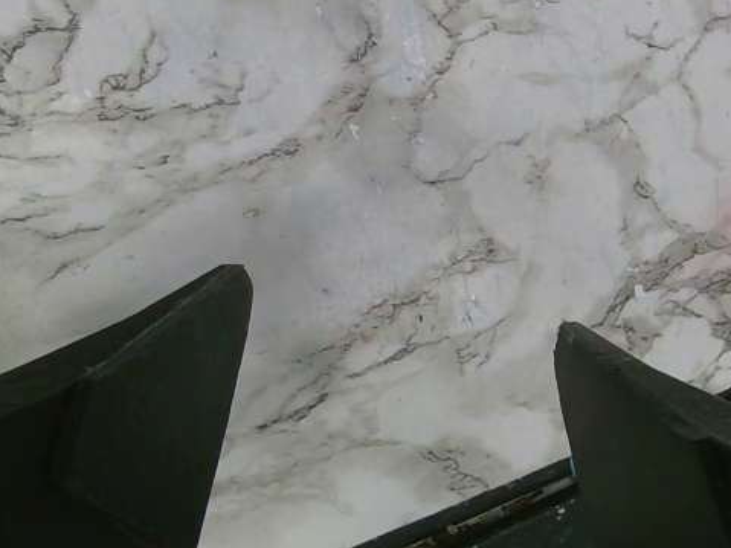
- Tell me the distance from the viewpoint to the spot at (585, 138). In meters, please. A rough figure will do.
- 0.27 m
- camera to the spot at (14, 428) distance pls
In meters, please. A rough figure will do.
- 0.07 m
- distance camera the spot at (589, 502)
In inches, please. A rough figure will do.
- 5 in
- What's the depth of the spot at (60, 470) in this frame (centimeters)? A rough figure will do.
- 8 cm
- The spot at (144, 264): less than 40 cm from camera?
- yes
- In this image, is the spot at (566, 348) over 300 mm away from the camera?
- no
